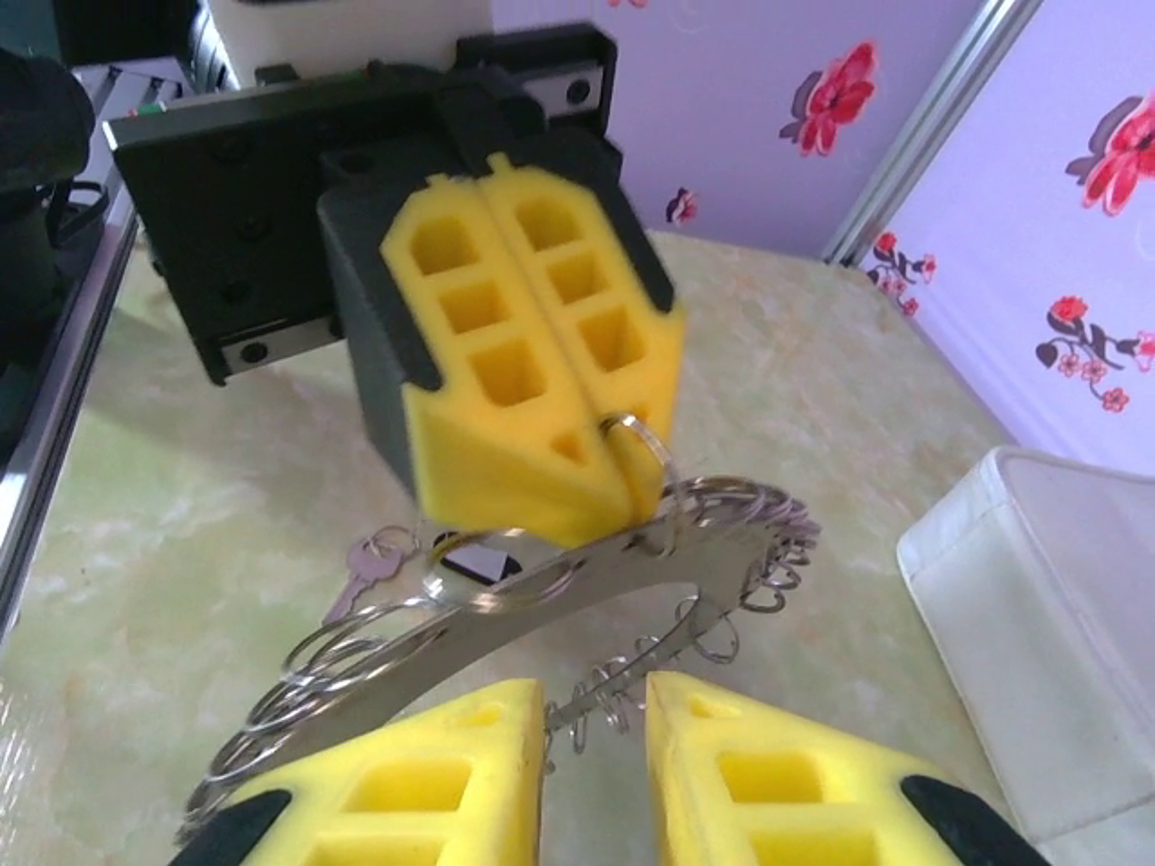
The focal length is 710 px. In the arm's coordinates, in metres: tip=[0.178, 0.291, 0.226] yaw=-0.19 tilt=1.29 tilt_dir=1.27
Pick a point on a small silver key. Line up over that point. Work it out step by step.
Small silver key: at (370, 560)
Going straight down, the gripper lands: below the picture
Error right in the picture ≈ -0.036 m
Error up in the picture ≈ 0.167 m
Picture right, in the arm's axes = (cos(yaw), sin(yaw)) = (cos(-0.19), sin(-0.19)) = (0.982, -0.189)
Picture up, in the arm's axes = (-sin(yaw), cos(yaw)) = (0.189, 0.982)
Move = error right · picture right + error up · picture up = -0.036 · (0.982, -0.189) + 0.167 · (0.189, 0.982) = (-0.004, 0.171) m
New position = tip + move = (0.178, 0.291) + (-0.004, 0.171) = (0.174, 0.462) m
Length of the move = √((-0.004)² + 0.171²) = 0.171 m
Already lined up (within 0.02 m)? 0.171 ≥ 0.02, so no
